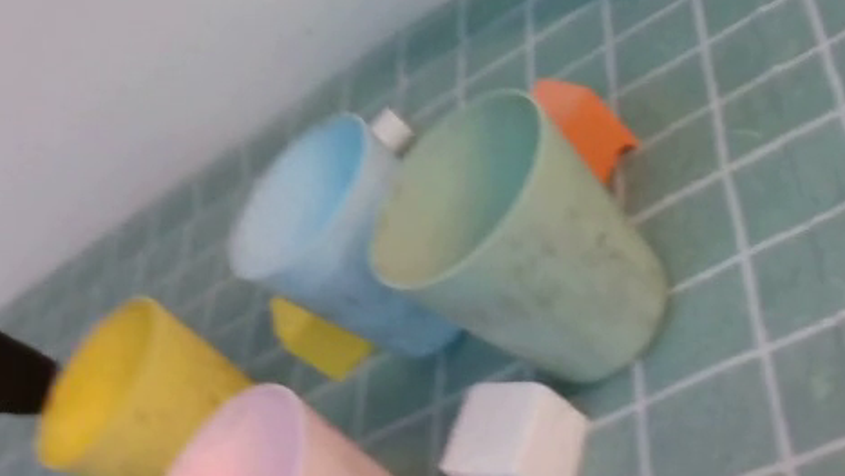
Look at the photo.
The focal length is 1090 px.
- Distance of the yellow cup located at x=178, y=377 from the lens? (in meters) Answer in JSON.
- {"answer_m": 0.445}
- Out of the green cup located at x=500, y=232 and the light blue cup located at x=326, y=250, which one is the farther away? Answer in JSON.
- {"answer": "light blue cup"}
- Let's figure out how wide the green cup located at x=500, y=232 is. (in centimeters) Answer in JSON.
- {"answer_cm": 6.8}
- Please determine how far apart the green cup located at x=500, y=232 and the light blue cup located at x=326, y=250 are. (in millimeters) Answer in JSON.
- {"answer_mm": 109}
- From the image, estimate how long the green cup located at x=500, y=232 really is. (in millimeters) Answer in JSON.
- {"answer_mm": 109}
